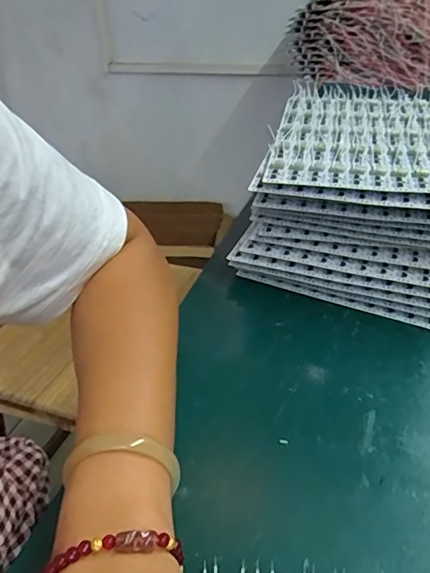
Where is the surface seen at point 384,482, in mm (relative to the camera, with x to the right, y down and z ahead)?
(107, 124, 295)

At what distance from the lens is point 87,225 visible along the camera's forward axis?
31.5 cm

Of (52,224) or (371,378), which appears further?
(371,378)

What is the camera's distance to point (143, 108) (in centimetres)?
155.6

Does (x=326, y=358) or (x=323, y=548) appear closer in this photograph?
(x=323, y=548)

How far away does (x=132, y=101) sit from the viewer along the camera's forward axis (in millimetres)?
1555

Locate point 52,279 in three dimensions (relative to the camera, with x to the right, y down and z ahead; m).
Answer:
(-0.103, -0.005, 0.310)

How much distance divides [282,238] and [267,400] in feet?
0.541

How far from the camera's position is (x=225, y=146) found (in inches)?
59.62

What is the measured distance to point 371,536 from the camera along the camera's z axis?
0.268 m

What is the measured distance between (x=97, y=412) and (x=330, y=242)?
0.883 ft

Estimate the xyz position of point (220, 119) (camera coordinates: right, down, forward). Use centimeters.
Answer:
(1.9, -51.9, 147.5)

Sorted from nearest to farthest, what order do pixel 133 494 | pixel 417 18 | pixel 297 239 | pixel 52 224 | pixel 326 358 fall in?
pixel 133 494, pixel 52 224, pixel 326 358, pixel 297 239, pixel 417 18

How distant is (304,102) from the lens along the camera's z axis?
0.564 meters

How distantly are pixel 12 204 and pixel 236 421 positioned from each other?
20.3cm

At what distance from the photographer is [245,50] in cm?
127.3

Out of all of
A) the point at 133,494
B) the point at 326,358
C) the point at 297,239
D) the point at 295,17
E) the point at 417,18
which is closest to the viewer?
the point at 133,494

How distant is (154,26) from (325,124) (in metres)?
1.134

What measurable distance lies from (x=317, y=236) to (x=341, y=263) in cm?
3.3

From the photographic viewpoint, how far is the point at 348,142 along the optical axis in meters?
0.463

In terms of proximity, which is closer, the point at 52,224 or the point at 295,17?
the point at 52,224

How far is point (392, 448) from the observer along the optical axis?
12.42 inches

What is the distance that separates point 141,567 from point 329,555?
4.39 inches
